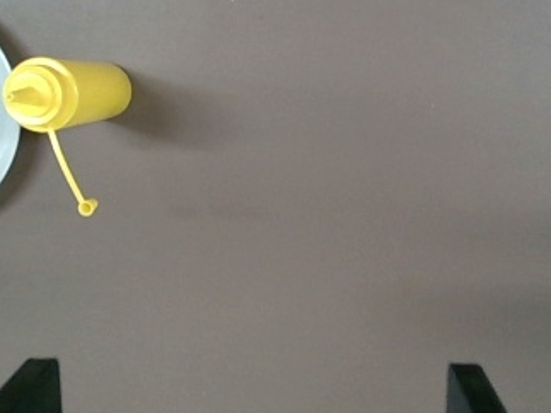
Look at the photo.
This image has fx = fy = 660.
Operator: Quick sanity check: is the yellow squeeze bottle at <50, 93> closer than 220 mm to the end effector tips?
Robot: No
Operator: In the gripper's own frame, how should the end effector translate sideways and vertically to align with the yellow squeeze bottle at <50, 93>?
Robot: Left: 143 mm and up: 58 mm
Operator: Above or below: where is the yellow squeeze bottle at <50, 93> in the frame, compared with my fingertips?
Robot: Above
